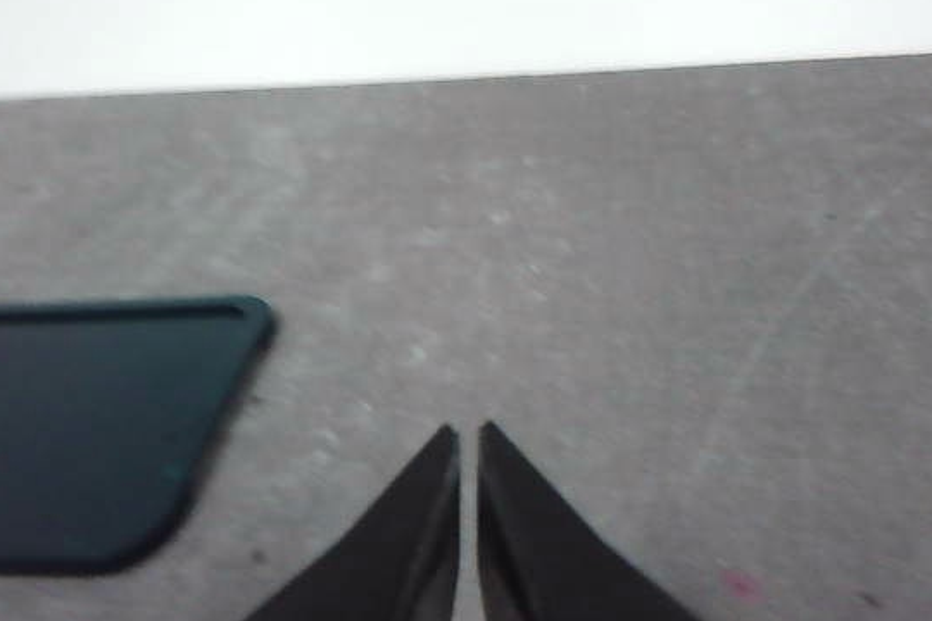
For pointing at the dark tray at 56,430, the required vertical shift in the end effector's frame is down.
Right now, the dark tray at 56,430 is 10.7 inches from the gripper tips.
